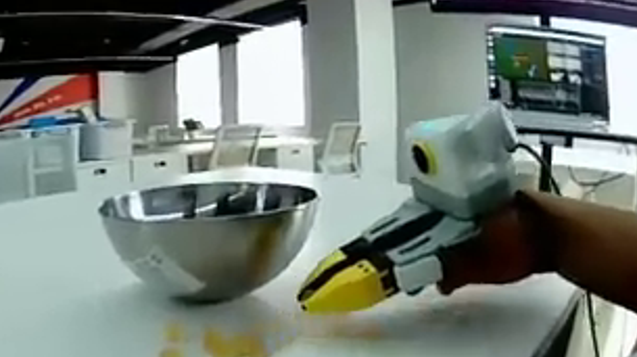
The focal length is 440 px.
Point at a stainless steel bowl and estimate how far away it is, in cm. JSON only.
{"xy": [201, 239], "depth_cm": 31.6}
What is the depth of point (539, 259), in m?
0.32
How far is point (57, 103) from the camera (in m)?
6.28
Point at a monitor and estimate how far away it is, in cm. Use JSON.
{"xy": [546, 72], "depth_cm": 88.3}
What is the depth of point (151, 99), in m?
6.24
